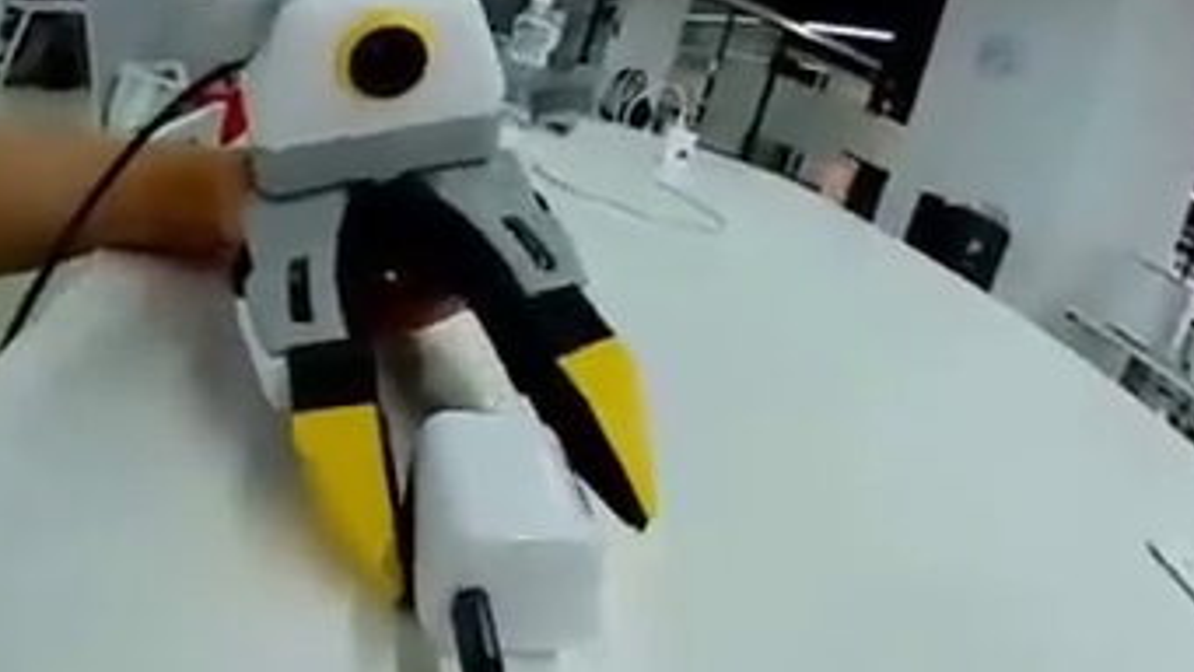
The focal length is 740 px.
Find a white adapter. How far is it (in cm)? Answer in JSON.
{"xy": [505, 526], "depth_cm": 14.7}
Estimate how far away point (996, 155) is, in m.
2.46
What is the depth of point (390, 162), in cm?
22.1
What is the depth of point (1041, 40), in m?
2.16
